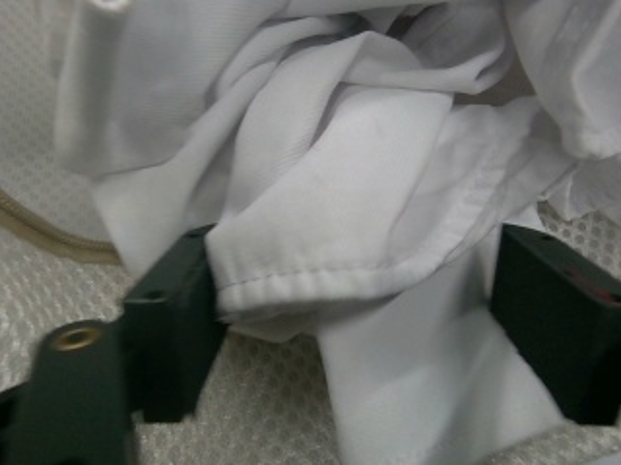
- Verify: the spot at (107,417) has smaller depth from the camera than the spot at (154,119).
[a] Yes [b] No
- [a]
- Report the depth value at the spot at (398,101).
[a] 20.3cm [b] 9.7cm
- [b]
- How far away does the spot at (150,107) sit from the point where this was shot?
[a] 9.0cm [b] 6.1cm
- [a]
